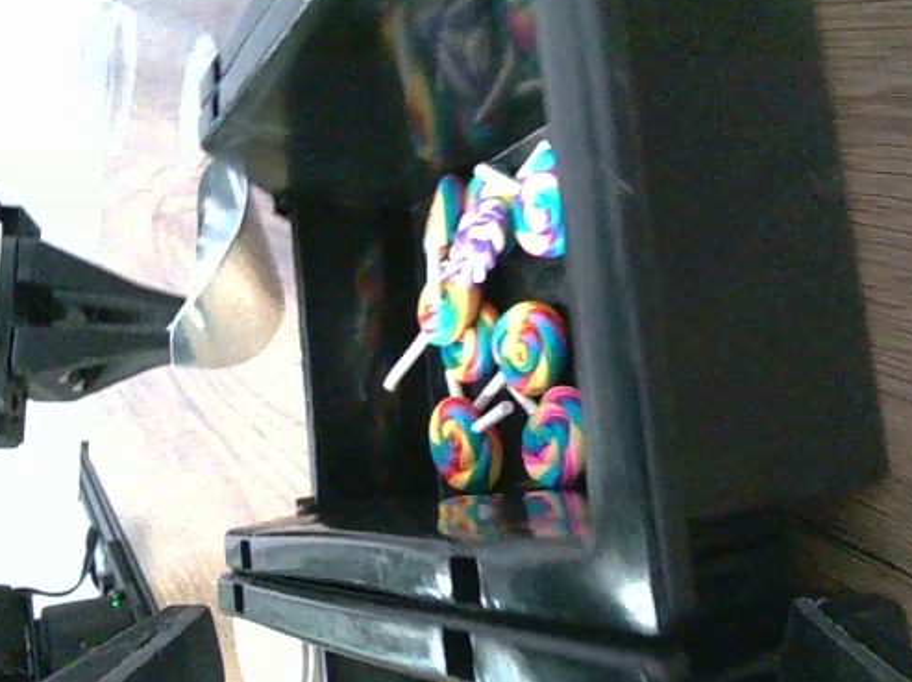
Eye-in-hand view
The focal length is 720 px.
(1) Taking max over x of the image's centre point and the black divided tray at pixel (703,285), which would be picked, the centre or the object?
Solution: the object
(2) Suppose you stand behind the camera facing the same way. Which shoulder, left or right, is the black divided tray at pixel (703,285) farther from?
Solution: left
